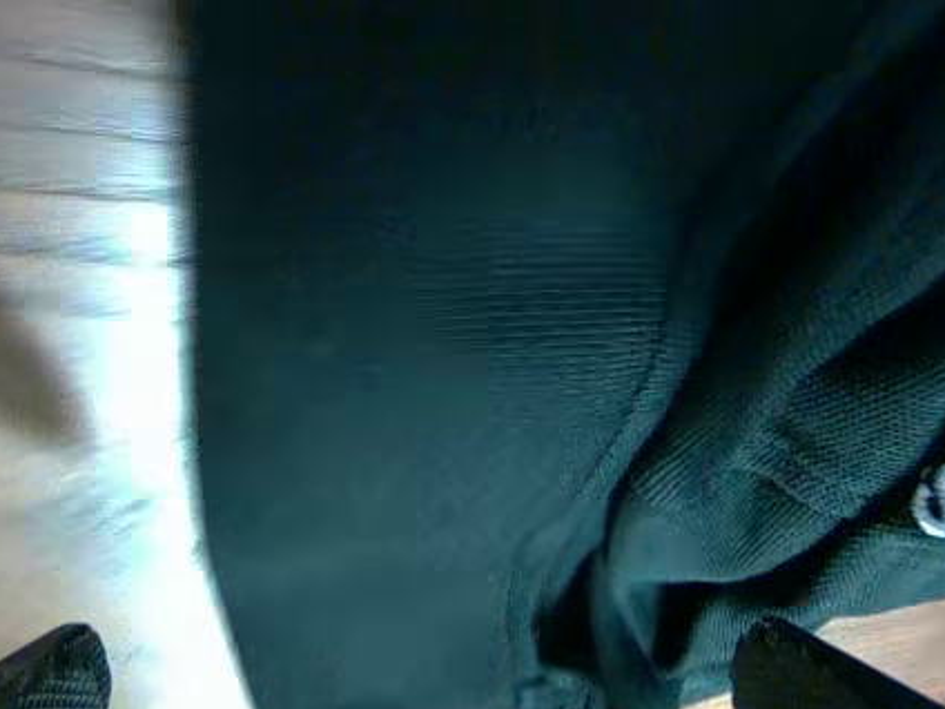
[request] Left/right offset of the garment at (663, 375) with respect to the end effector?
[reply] right: 1.3in
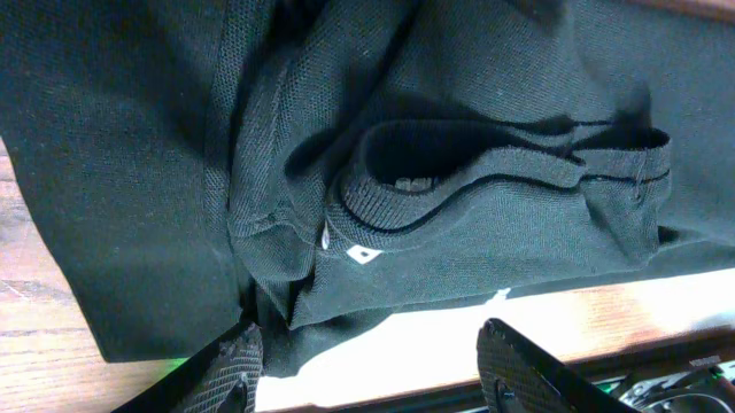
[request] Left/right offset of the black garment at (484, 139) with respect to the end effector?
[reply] right: 1.7in
